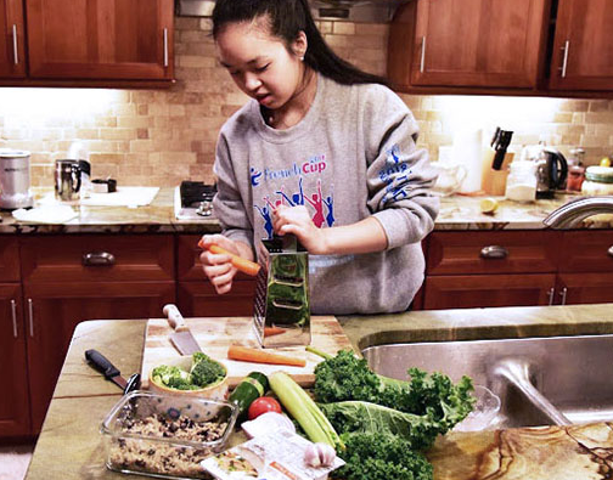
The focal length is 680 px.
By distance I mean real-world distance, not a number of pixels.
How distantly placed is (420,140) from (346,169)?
1.84 meters

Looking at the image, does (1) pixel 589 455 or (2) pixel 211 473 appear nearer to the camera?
(2) pixel 211 473

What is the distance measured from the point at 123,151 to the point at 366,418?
95.5 inches

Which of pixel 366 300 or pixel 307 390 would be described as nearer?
pixel 307 390

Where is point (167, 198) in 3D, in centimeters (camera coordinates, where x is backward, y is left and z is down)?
(-302, 62, -18)

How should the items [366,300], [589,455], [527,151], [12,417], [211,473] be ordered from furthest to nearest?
[527,151] > [12,417] > [366,300] > [589,455] > [211,473]

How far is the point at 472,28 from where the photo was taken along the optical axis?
117 inches

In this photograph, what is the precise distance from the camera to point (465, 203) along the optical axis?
3128 millimetres

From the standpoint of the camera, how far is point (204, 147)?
325cm

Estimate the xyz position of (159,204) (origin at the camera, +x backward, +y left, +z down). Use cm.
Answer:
(-290, 62, -15)

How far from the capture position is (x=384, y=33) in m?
3.28

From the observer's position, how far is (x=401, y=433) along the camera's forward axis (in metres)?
1.05

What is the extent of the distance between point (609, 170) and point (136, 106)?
2273mm

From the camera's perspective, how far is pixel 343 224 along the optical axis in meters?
1.68

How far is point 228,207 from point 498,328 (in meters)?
0.74

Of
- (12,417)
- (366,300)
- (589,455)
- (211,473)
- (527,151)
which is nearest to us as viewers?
(211,473)

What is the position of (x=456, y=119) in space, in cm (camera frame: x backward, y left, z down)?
(-340, -75, -60)

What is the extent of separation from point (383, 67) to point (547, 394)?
6.95 feet

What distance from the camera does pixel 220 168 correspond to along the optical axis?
5.79 feet

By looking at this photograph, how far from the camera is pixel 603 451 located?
3.59ft

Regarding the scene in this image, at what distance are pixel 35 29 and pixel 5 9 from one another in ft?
0.44

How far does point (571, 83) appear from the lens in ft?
10.2

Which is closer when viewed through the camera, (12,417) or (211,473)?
(211,473)
